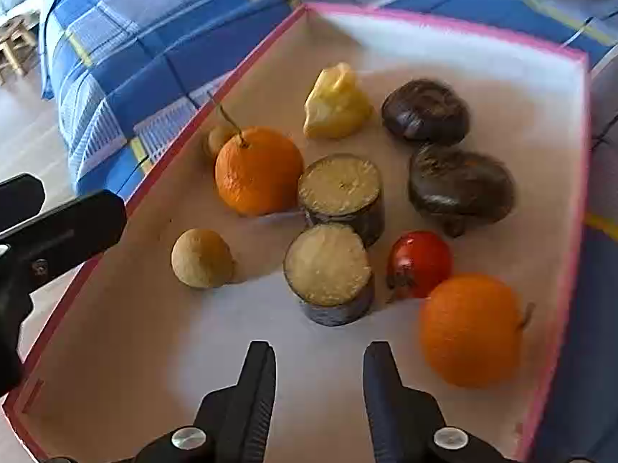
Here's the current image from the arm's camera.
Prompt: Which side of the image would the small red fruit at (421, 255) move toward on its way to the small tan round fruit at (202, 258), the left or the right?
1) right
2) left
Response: 2

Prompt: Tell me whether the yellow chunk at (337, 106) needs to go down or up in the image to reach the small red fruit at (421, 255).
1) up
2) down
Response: 2

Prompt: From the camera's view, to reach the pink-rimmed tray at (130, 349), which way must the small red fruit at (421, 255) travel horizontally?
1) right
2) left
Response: 2

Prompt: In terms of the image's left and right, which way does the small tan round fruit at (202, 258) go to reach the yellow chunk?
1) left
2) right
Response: 2

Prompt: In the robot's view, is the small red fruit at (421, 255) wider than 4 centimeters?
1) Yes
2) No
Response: 2

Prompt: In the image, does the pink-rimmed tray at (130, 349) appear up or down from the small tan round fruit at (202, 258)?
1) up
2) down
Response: 2

